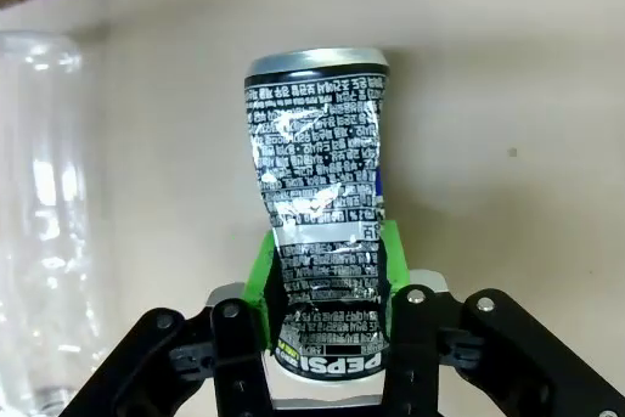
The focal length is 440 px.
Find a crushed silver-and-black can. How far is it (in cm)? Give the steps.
Pixel: (314, 100)
Endpoints: (269, 214), (381, 214)
Span in pixels = 381 - 269 = 112 px
Actual span ≈ 3.7 cm
Distance from the camera = focal length * actual span / span in pixels = 440 * 3.7 / 112 = 14.5 cm
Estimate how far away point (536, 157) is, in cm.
15.9
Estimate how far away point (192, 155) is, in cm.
20.3
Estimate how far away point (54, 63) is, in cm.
22.8
